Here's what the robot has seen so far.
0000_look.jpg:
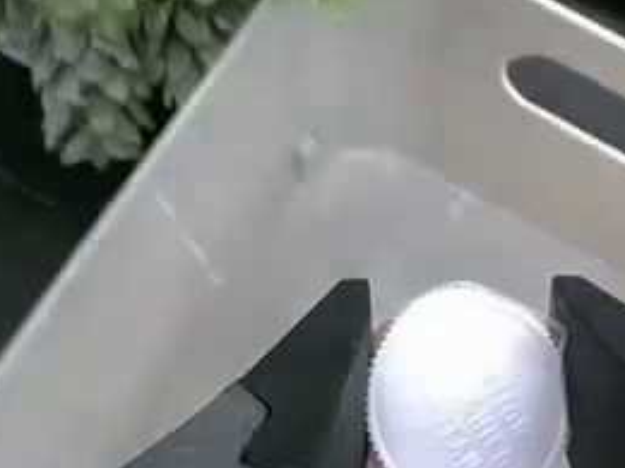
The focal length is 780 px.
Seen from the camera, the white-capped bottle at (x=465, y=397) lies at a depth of 9.2 cm.
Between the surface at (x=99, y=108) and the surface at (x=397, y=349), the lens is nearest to the surface at (x=397, y=349).
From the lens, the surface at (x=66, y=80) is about 13.7 cm away.
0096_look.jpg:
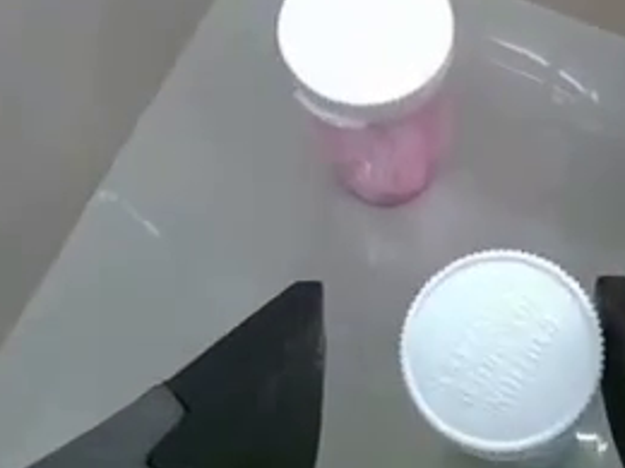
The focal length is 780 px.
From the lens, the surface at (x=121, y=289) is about 17.3 cm away.
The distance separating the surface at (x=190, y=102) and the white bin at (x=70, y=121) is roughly 3.1 cm.
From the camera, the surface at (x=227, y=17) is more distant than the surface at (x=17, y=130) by 3.8 cm.
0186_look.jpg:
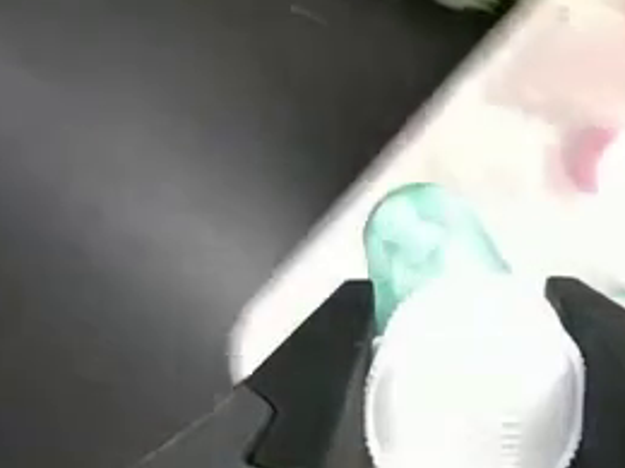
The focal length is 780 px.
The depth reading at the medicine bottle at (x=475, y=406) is 8.6 cm.
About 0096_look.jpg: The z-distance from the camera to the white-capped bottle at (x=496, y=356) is 9.7 cm.
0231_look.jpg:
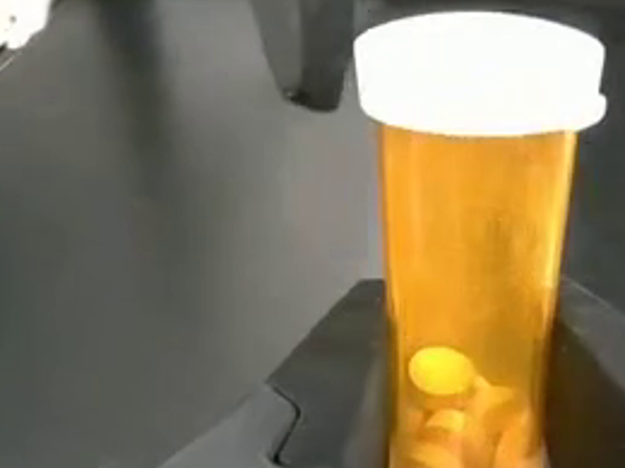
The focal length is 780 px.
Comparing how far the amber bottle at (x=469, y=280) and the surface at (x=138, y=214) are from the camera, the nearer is the amber bottle at (x=469, y=280).
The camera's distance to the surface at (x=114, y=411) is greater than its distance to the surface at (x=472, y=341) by 18.2 cm.
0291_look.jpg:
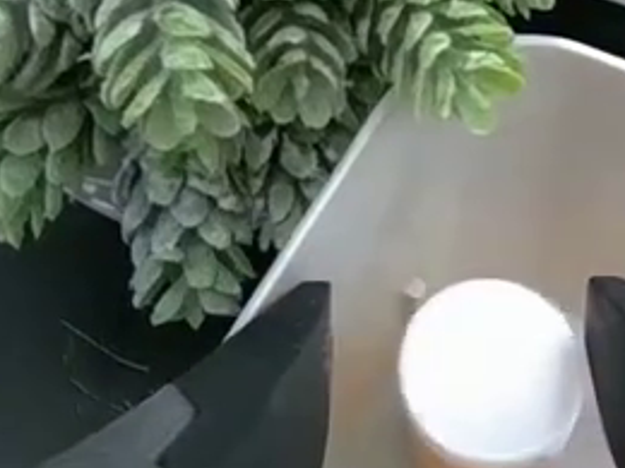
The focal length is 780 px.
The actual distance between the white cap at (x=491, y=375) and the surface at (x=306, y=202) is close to 3.9 cm.
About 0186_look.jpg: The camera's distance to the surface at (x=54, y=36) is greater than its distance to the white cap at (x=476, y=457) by 23.5 cm.
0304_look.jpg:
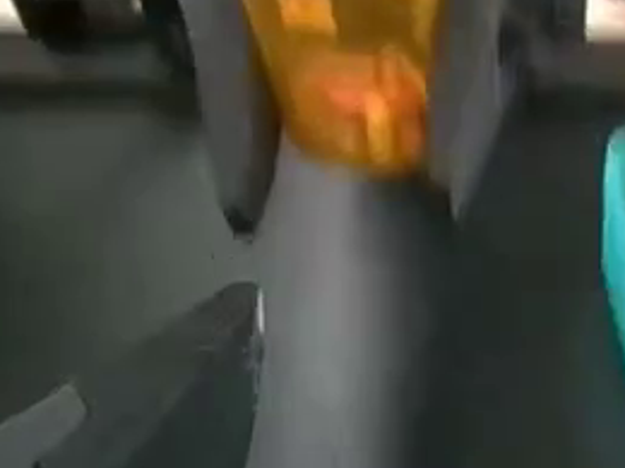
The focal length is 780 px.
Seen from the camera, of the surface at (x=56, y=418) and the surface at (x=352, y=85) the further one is the surface at (x=352, y=85).
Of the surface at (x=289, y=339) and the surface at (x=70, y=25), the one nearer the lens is the surface at (x=70, y=25).
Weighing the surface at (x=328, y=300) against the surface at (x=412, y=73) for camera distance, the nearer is the surface at (x=412, y=73).
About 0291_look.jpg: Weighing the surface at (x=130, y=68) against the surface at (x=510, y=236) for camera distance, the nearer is the surface at (x=130, y=68).
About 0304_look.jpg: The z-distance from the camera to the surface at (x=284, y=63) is 13.6 cm.
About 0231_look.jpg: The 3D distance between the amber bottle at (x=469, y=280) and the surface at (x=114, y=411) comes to 20.9 cm.
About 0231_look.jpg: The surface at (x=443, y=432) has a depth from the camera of 8.9 cm.
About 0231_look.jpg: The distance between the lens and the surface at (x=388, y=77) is 7.6 cm.
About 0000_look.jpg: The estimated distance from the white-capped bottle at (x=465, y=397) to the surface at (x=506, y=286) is 10.6 cm.
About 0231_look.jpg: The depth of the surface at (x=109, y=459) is 25.2 cm.
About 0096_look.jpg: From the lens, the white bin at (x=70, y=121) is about 16.1 cm away.
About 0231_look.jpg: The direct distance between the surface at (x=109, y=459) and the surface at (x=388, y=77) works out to 20.7 cm.
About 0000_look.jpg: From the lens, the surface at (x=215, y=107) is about 12.8 cm away.
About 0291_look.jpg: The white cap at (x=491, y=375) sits 10.1 cm from the camera.
